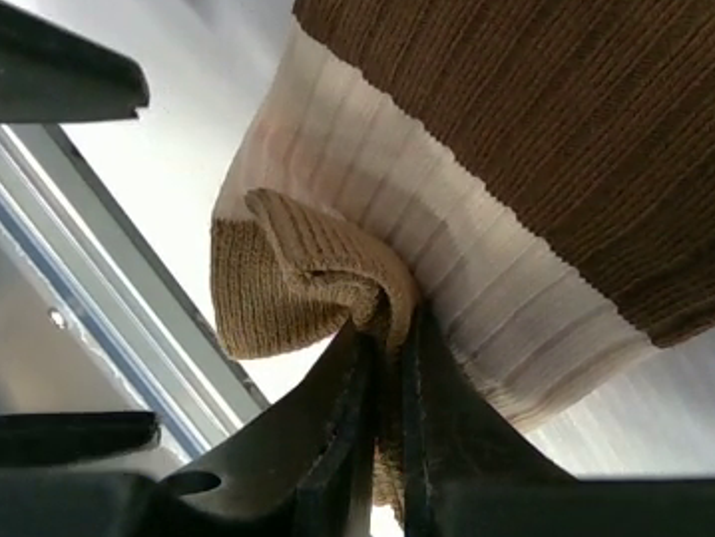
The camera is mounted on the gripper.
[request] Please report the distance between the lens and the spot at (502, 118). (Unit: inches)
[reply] About 4 in.
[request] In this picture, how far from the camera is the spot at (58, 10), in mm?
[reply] About 191 mm.
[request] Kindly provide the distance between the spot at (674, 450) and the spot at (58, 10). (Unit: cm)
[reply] About 17 cm.
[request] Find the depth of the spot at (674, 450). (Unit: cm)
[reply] About 14 cm.
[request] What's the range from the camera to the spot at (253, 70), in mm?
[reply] About 151 mm.
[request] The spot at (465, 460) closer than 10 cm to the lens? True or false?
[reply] True.
